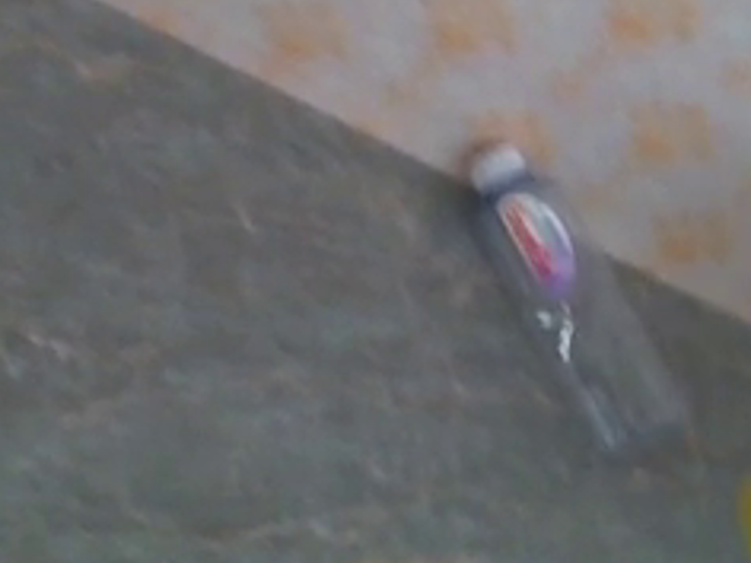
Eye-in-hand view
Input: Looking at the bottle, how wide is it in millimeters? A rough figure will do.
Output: 56mm.
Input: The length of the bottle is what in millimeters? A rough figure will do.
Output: 188mm.
